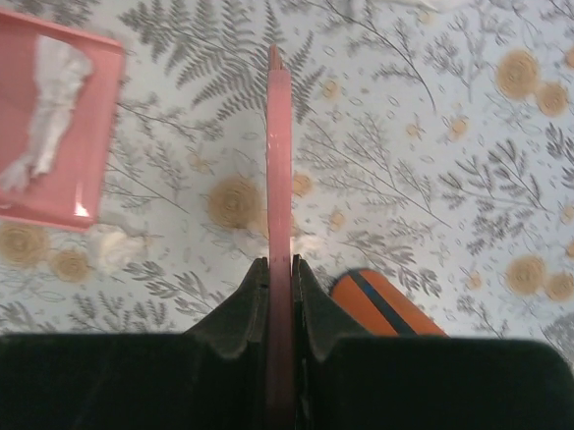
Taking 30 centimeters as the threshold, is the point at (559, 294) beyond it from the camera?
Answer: Yep
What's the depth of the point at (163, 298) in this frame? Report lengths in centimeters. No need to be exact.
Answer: 33 centimeters.
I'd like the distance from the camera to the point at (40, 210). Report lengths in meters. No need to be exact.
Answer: Estimated at 0.30 meters.
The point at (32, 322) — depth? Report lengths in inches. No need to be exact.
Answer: 12 inches.
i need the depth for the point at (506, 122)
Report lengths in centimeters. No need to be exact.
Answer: Estimated at 33 centimeters.
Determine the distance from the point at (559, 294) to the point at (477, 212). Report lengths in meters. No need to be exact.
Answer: About 0.12 meters, straight-line.
